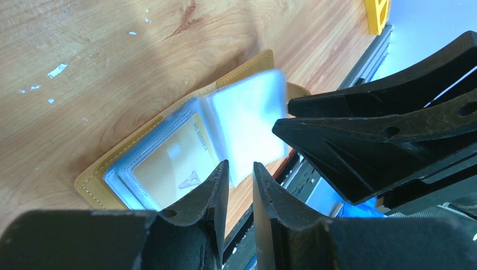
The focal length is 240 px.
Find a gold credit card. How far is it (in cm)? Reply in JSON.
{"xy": [176, 168], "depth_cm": 15.3}
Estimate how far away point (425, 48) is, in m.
0.57
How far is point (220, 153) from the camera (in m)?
0.19
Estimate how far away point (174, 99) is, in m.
0.15
